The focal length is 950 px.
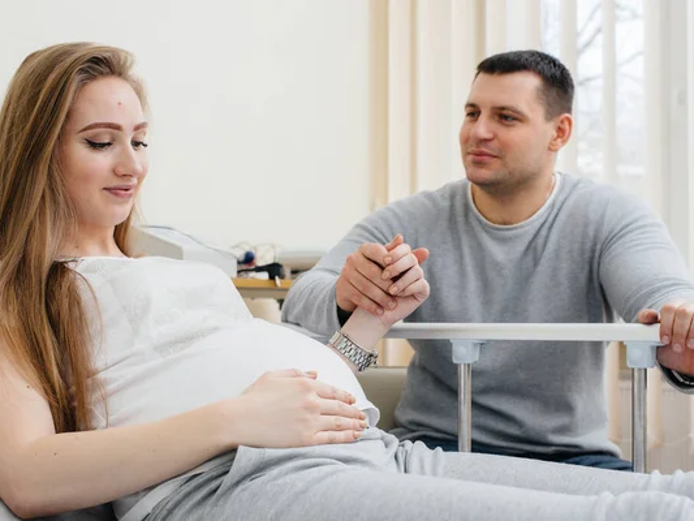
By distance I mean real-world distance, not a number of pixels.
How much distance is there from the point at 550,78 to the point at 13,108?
1.27m

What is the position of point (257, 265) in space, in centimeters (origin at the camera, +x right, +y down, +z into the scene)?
(-29, 1, 304)

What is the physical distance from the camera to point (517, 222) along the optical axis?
6.26 ft

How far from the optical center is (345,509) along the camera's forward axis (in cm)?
89

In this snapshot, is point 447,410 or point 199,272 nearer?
point 199,272

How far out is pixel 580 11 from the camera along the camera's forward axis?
3.29 meters

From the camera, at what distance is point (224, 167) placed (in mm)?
3101

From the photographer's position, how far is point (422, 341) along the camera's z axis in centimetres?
186

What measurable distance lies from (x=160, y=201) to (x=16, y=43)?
0.62 metres

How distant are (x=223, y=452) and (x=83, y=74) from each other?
57 cm

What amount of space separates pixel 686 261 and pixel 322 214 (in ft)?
4.00

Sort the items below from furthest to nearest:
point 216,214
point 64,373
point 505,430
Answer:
1. point 216,214
2. point 505,430
3. point 64,373

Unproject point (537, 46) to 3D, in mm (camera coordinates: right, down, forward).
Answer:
(649, -732, 3269)

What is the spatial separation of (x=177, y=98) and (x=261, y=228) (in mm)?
517

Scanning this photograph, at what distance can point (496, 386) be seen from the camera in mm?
1785

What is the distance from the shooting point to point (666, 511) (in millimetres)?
783

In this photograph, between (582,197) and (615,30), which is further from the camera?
(615,30)

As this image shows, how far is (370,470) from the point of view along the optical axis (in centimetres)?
97

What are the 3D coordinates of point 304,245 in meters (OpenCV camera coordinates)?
(-0.14, -0.05, 3.21)

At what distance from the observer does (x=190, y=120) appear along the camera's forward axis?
3012 mm

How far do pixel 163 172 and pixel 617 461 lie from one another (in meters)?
1.72

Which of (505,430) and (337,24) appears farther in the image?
(337,24)

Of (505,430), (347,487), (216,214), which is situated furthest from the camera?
(216,214)
